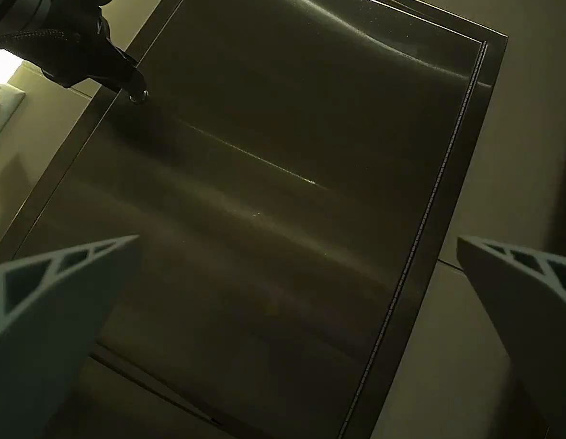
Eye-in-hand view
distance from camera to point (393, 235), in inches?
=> 19.9 inches
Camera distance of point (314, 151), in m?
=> 0.524 metres
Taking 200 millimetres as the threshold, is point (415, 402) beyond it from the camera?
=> Yep
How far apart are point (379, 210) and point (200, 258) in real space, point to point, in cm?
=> 19.9 centimetres
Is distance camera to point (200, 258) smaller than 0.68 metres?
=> Yep
